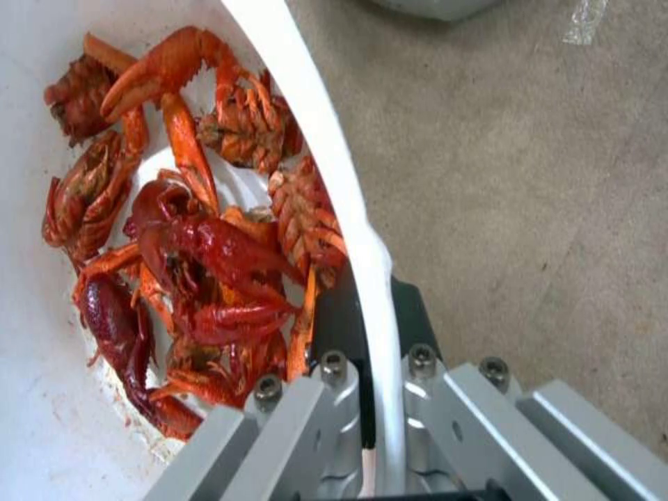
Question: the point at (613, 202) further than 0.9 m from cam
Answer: Nope.

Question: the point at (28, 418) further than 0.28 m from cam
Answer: Nope.

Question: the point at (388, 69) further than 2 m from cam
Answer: Nope.

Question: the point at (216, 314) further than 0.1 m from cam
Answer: Yep.

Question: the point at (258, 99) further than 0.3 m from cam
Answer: Nope.

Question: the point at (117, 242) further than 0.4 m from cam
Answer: Nope.

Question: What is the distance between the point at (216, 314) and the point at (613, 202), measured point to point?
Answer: Roughly 0.683 m.

